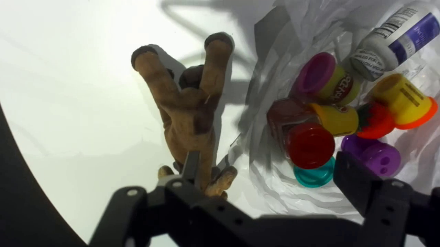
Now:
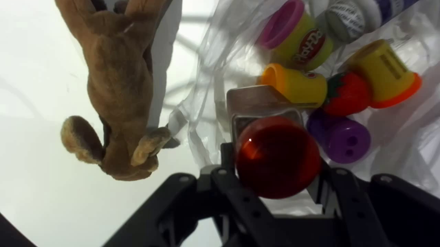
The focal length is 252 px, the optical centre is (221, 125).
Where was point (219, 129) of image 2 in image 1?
[272, 160]
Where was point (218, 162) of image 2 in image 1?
[273, 186]
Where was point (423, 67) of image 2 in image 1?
[435, 89]
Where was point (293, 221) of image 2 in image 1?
on the gripper
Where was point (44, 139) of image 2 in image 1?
[124, 180]
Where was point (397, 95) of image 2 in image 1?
[418, 118]
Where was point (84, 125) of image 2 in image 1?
[170, 171]
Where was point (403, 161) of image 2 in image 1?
[430, 172]
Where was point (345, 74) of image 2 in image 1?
[372, 105]
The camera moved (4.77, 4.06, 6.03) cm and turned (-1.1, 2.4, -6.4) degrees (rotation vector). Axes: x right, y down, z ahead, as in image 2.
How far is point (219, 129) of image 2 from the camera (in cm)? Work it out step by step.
Match in image 1: (272, 160)
Lens distortion: small
With the camera's turn undone = (272, 160) rotated by (1.1, -2.4, 6.4) degrees = (257, 160)
Shift in x = 257 − 219 = 38 px
Pixels from centre = 257 − 221 = 36 px
Depth = (focal length × move right − pixels from centre × move ahead) / shift = (252 × 4.77 − 36 × 6.03) / 38 = (1202.04 − 217.08) / 38 = 984.96 / 38 = 25.9 cm
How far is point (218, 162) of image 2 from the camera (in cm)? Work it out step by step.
Match in image 1: (273, 186)
Lens distortion: small
With the camera's turn undone = (273, 186) rotated by (1.1, -2.4, 6.4) degrees = (255, 185)
Shift in x = 255 − 218 = 37 px
Pixels from centre = 255 − 221 = 34 px
Depth = (focal length × move right − pixels from centre × move ahead) / shift = (252 × 4.77 − 34 × 6.03) / 37 = (1202.04 − 205.02) / 37 = 997.02 / 37 = 26.9 cm
